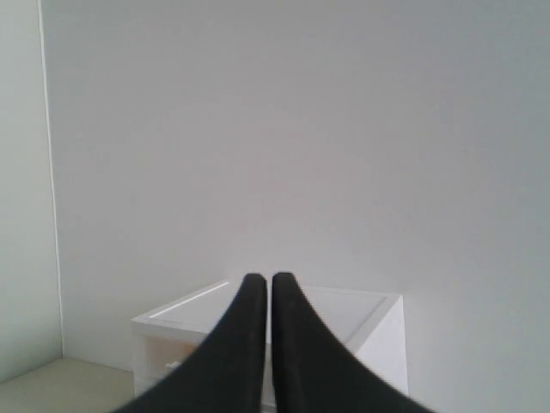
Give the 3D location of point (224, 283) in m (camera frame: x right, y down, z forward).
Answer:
(-0.096, 0.184, 0.827)

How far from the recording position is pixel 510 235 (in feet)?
1.964

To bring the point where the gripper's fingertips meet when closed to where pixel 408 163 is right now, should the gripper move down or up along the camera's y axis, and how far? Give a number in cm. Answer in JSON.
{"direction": "up", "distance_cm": 7.1}

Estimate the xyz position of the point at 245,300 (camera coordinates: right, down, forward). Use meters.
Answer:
(-0.007, 0.025, 0.097)

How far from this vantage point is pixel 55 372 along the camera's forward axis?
1.034 meters

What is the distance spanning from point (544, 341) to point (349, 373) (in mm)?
659

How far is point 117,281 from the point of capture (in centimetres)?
98.2

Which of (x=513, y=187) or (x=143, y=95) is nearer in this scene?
(x=513, y=187)

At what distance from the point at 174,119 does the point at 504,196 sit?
0.603 m

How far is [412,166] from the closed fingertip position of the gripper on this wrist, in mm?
575

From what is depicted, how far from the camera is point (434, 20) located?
0.618 metres

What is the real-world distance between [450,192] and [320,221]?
0.696ft

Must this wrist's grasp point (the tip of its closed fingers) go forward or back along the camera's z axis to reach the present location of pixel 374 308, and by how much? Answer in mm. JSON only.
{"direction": "forward", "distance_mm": 502}

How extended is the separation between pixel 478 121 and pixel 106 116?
0.746m

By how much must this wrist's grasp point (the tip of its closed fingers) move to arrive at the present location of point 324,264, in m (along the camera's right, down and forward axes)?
(0.088, 0.099, 0.615)

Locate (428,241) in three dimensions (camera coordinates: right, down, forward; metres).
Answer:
(0.236, 0.079, 0.650)

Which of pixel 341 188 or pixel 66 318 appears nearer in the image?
pixel 341 188

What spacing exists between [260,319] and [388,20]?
651 millimetres

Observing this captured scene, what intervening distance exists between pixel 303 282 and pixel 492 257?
30.5cm

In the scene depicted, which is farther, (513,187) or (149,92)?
(149,92)

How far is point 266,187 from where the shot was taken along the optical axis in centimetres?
77.3

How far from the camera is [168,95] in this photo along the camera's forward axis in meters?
0.860

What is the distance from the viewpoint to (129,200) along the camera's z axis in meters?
0.938

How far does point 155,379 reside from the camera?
2.089ft

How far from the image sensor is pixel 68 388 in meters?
0.944
